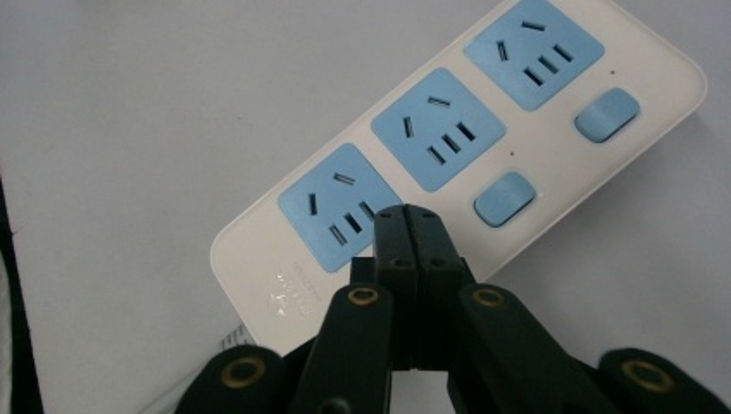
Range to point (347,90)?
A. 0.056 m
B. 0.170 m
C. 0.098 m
B. 0.170 m

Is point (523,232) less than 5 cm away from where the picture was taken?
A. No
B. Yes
A. No

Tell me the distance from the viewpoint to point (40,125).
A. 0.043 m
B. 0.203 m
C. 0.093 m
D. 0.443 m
B. 0.203 m

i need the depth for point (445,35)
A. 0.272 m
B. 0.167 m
B. 0.167 m

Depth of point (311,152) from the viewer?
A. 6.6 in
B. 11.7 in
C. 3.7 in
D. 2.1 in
A. 6.6 in

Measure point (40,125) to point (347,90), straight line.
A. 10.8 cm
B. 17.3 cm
B. 17.3 cm

